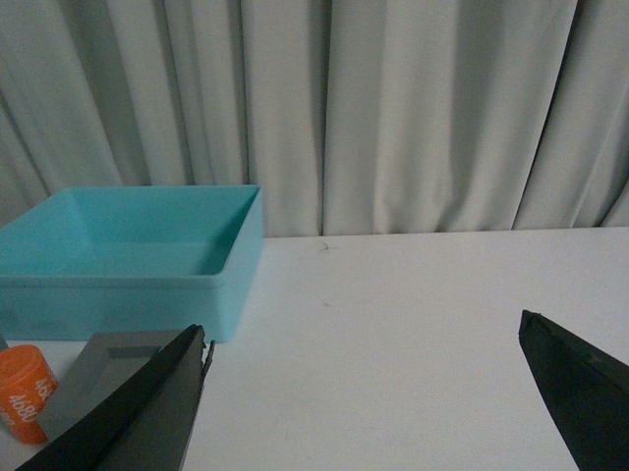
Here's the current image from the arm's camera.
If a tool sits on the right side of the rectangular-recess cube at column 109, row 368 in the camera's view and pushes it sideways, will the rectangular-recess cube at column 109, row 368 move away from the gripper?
yes

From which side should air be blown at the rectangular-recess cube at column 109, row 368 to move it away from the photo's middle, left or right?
right

